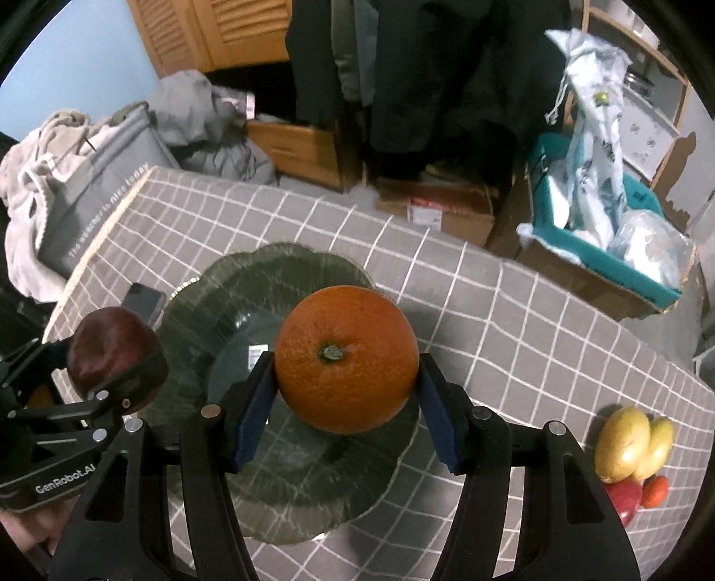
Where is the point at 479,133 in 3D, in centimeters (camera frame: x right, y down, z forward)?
(24.0, -27.9, 39.4)

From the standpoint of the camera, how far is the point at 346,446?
0.190m

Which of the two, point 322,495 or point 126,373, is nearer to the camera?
point 126,373

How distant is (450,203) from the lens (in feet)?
1.961

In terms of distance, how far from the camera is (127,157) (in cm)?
33.9

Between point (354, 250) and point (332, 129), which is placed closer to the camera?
point (354, 250)

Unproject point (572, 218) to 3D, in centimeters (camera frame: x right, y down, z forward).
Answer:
(37.4, -11.7, 32.9)

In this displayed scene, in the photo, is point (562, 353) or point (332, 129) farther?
point (332, 129)

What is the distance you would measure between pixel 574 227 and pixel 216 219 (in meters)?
0.542

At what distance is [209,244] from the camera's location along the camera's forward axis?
1.007 ft

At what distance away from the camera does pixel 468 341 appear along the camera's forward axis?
0.671 feet

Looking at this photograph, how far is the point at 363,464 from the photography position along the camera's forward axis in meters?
0.178

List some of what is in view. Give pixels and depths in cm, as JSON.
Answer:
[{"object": "orange", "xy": [346, 359], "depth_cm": 9.1}]

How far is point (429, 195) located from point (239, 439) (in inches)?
26.02

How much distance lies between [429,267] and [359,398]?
177 mm

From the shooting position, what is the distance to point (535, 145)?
350mm

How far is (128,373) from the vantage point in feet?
0.332

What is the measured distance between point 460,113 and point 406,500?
54.9 cm
